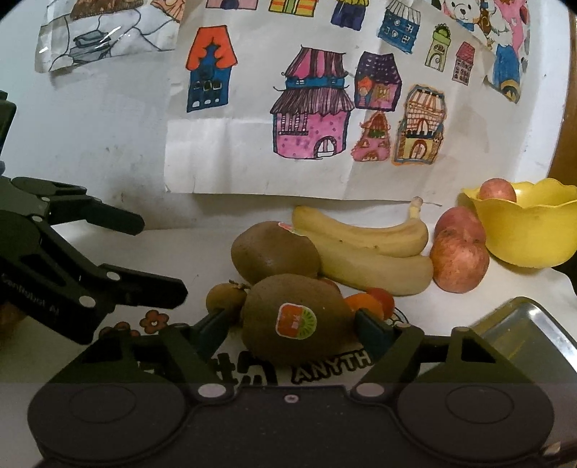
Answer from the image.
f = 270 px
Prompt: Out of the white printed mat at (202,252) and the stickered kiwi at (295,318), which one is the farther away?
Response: white printed mat

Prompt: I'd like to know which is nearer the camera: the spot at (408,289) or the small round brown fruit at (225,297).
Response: small round brown fruit at (225,297)

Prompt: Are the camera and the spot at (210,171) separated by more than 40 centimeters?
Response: No.

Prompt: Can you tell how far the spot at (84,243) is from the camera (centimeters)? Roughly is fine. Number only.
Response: 22

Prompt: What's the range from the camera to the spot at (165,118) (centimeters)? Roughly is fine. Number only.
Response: 21

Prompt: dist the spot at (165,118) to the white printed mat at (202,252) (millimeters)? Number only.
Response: 128

